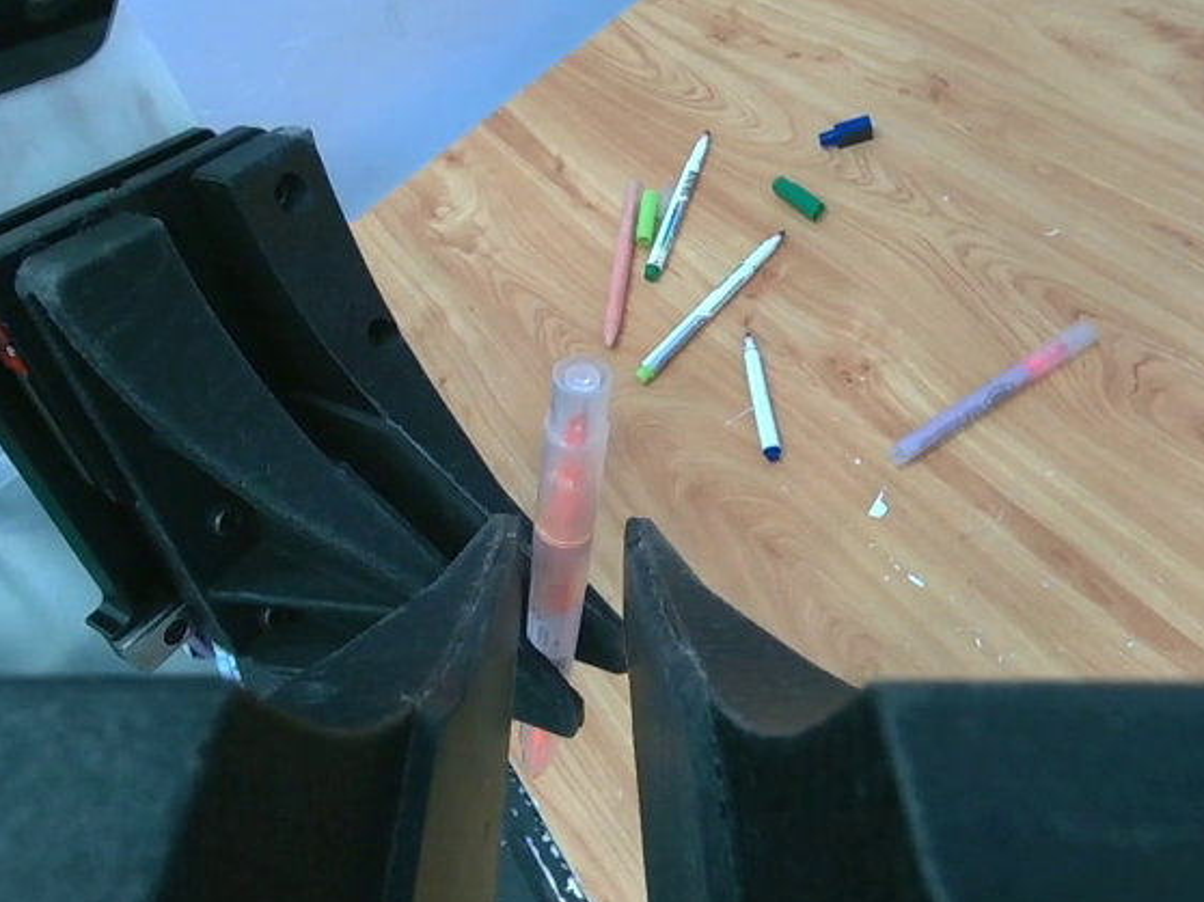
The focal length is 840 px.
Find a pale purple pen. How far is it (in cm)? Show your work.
Position in the image: (1082, 333)
Edge pixels: (895, 459), (1092, 328)
Span in the image = √((1092 − 895)² + (459 − 328)²) = 237 px
Physical span ≈ 12.1 cm
Depth = focal length × physical span ÷ span in the image = 840 × 12.1 ÷ 237 = 42.9 cm
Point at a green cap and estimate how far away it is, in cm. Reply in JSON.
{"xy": [812, 208], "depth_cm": 52.5}
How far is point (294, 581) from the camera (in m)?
0.167
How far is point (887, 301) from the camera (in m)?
0.481
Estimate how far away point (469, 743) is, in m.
0.088
